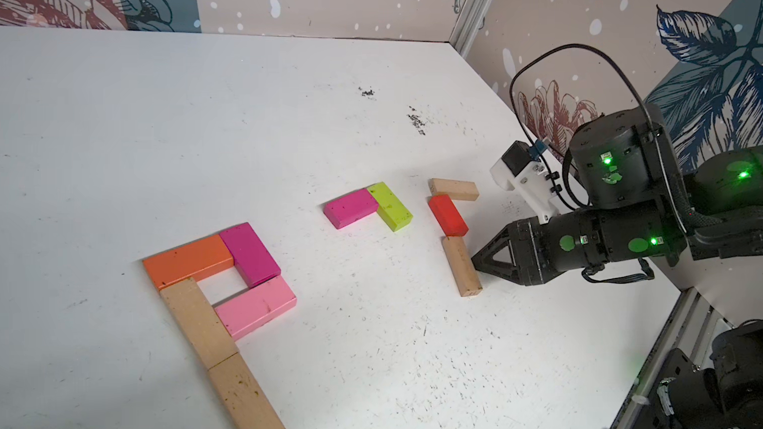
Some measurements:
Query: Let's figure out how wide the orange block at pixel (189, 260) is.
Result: About 0.032 meters
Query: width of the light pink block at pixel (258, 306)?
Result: About 0.032 meters
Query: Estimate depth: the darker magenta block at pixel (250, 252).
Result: About 0.317 meters
